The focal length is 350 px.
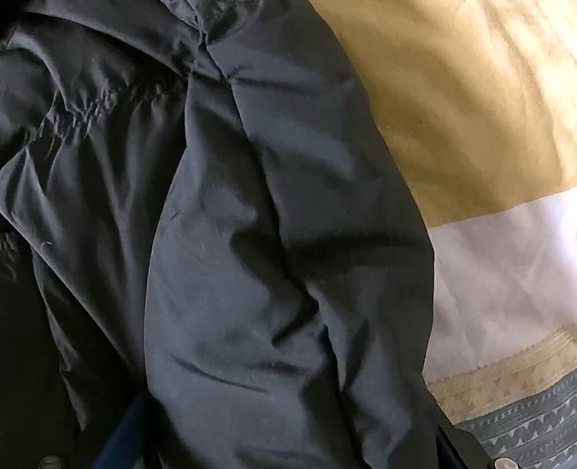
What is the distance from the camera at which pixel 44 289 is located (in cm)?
10.8

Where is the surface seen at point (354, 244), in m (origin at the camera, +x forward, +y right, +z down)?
(0.075, 0.014, 0.002)

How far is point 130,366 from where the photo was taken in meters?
0.102

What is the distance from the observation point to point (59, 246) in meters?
0.103

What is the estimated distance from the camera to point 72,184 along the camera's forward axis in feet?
0.350

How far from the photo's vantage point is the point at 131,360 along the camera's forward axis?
0.102m

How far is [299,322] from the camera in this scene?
0.068 m

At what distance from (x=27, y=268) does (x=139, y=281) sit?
0.067 meters

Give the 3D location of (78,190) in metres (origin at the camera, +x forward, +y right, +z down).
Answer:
(0.107, -0.073, -0.019)

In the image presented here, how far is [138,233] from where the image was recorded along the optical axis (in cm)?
10.5

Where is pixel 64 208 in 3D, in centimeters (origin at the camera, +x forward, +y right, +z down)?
(10.6, -7.9, -1.3)

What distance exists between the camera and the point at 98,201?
10.7 centimetres

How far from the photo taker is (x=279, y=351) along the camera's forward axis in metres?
0.067
